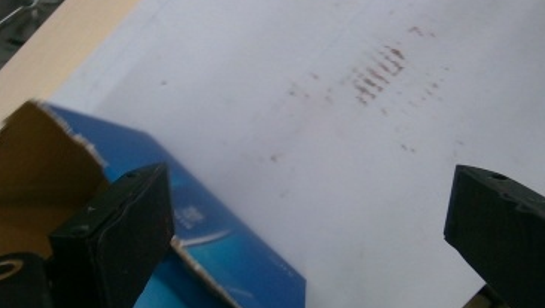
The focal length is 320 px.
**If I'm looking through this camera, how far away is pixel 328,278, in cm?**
Maybe 35.1 cm.

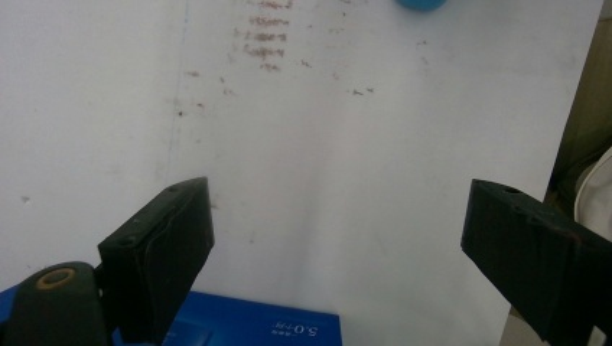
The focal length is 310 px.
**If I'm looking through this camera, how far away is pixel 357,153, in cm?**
Maybe 24.3 cm.

